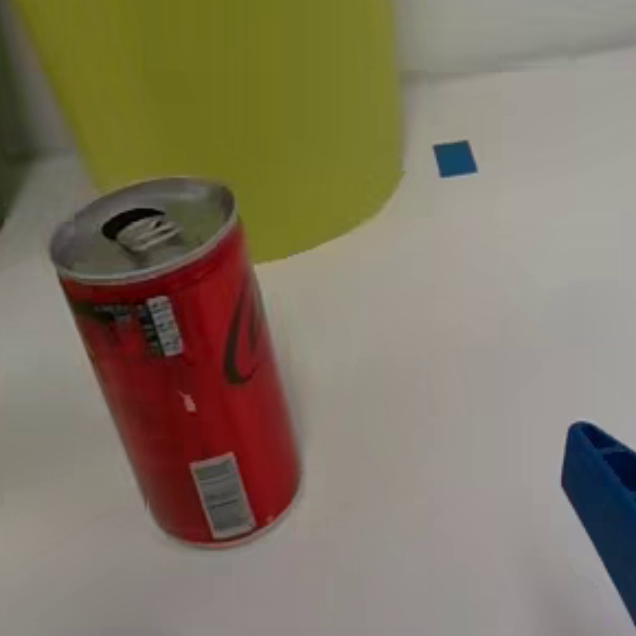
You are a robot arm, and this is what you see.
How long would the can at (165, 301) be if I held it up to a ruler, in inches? About 4.4 in.
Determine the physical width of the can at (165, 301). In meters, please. About 0.049 m.
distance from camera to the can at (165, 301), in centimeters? About 21.7 cm.
